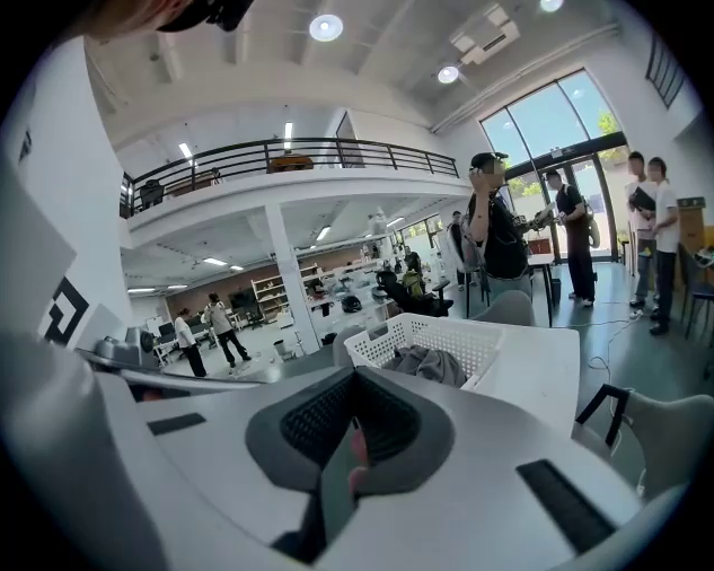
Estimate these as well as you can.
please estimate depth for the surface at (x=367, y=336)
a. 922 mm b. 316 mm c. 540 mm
c
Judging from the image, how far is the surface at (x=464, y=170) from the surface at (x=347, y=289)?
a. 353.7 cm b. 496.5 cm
b
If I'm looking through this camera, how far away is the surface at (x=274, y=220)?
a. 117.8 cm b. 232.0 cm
b
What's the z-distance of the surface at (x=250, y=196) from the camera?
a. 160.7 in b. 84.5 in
b
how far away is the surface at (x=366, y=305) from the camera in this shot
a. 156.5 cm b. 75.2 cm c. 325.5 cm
c
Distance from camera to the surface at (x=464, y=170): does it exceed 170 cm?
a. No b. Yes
b
